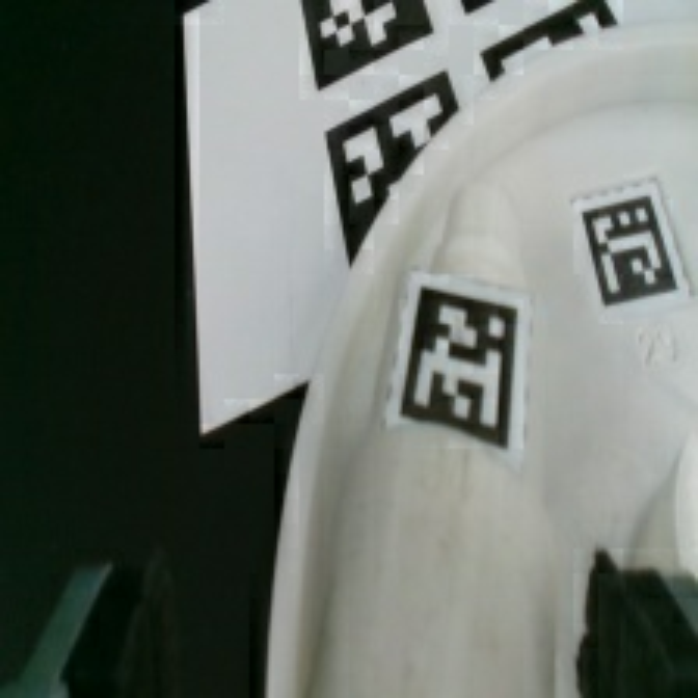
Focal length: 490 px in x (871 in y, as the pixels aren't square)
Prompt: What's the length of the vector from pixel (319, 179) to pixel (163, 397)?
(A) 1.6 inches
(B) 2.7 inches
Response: B

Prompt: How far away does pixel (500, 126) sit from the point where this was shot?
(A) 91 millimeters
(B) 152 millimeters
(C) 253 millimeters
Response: B

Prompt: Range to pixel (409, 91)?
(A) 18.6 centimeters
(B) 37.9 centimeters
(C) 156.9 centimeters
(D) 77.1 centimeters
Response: A

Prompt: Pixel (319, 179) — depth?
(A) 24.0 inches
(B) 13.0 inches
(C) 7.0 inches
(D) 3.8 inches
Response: C

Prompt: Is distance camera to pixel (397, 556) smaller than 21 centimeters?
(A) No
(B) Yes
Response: B

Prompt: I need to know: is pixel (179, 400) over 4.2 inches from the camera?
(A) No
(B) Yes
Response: B

